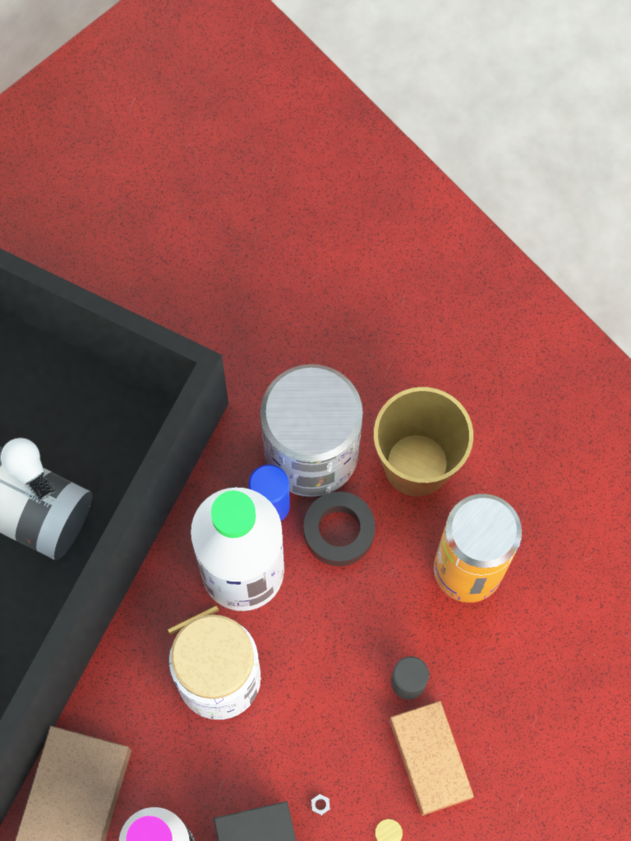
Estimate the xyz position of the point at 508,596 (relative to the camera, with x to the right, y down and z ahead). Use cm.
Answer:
(14.7, 13.4, 138.7)

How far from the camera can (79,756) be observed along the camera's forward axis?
132.4 centimetres

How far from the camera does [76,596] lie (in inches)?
49.74

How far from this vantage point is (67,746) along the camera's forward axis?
132.6 centimetres

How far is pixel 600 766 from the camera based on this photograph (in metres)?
1.350

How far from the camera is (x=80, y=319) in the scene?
53.42 inches

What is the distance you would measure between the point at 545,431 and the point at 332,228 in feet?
0.783

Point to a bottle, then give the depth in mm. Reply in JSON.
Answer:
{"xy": [238, 548], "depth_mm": 1237}

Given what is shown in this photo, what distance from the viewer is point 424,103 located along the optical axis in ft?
7.843

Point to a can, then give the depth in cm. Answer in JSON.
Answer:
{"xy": [312, 428], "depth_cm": 131.0}

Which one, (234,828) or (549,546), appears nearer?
(234,828)

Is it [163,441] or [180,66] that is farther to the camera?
[180,66]

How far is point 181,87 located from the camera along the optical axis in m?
1.509

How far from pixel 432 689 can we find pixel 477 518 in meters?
0.169

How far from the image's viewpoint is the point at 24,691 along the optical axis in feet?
4.083

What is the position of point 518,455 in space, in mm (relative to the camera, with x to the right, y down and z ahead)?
(159, 27, 1419)

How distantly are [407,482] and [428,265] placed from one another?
8.33 inches

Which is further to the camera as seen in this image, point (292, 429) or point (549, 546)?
point (549, 546)

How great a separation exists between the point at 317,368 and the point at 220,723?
0.277 metres
